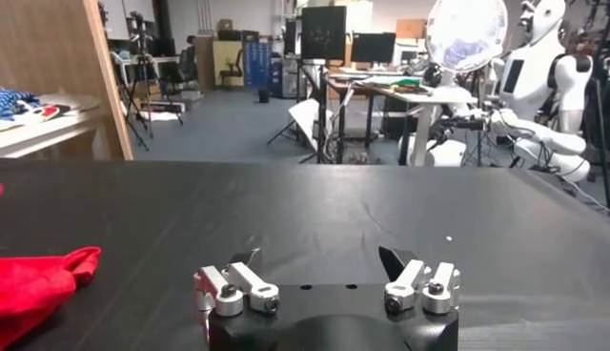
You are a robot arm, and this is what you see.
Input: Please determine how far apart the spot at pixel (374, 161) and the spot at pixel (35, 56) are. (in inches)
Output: approx 97.7 inches
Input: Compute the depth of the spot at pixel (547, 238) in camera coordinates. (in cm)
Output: Maybe 39.2 centimeters.
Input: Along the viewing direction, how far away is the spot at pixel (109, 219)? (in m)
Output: It's about 0.411 meters away.
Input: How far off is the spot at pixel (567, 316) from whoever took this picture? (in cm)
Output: 28.0 centimeters, roughly.
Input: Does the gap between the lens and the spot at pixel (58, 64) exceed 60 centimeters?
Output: yes
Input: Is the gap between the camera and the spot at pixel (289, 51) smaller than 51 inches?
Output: no
